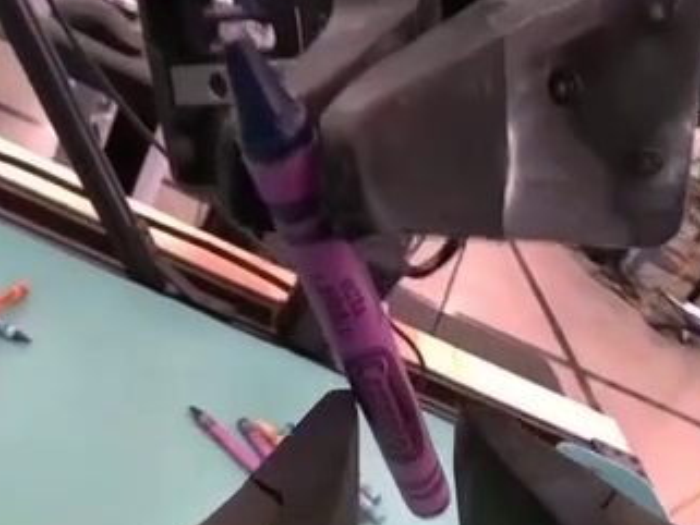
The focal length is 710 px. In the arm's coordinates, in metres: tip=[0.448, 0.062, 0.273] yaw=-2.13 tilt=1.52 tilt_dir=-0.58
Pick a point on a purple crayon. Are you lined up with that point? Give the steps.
Purple crayon: at (345, 295)
Going straight down, the gripper lands: below the picture
Gap right in the picture ≈ -0.018 m
Gap up in the picture ≈ 0.015 m
Picture right, in the arm's axes = (cos(yaw), sin(yaw)) = (cos(-2.13), sin(-2.13)) = (-0.531, -0.848)
Picture up, in the arm's axes = (-sin(yaw), cos(yaw)) = (0.848, -0.531)
Move = gap right × picture right + gap up × picture up = -0.018 × (-0.531, -0.848) + 0.015 × (0.848, -0.531) = (0.022, 0.007) m
Goal = tip + move = (0.448, 0.062) + (0.022, 0.007) = (0.470, 0.069) m
Distance to move = √(0.022² + 0.007²) = 0.023 m
Lined up (within 0.02 m)? 0.023 ≥ 0.02, so no
